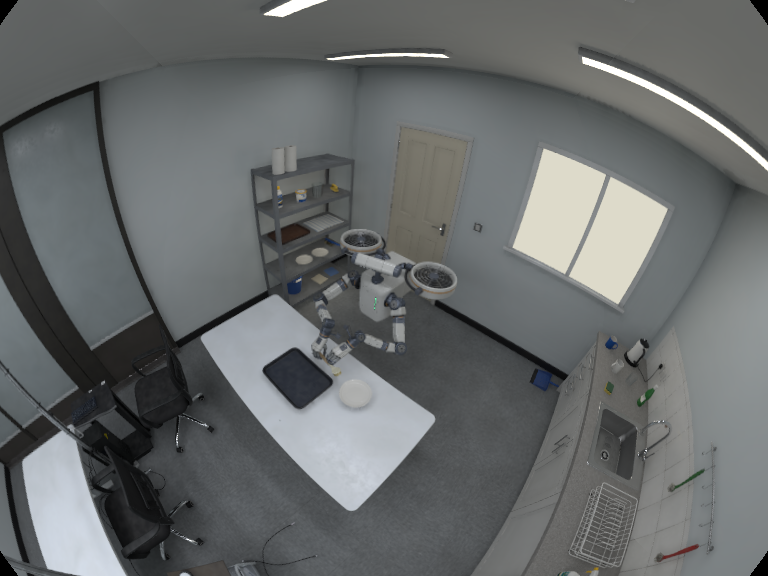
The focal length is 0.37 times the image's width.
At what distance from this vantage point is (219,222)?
234.1 cm

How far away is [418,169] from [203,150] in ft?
7.022

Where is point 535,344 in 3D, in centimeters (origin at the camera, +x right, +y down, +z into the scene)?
(168.2, 62.7, 276.2)

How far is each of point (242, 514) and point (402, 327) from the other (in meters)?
1.852

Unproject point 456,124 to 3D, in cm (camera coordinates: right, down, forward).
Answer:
(68.8, -155.2, 229.3)

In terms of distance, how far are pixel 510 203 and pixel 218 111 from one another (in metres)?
2.739

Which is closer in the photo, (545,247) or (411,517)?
(411,517)

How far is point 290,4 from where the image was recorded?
0.590m

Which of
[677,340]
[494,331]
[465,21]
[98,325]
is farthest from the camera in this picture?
[494,331]

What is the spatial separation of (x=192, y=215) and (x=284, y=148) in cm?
103.5

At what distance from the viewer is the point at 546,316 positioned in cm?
254.9

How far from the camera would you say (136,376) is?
2036 mm

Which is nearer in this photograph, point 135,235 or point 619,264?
point 135,235

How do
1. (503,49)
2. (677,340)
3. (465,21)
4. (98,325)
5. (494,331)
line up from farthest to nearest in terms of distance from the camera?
(494,331)
(98,325)
(677,340)
(503,49)
(465,21)

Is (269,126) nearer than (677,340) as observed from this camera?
No

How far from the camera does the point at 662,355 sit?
4.844 feet

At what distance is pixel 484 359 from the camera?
2861 mm

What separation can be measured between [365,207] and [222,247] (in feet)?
6.078

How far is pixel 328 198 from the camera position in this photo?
2.788 m

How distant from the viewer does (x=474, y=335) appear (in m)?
3.140

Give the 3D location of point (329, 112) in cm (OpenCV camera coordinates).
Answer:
(-60.9, -196.2, 267.5)

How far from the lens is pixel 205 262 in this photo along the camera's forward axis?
2.399 meters

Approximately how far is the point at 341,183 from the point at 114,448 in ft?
12.267
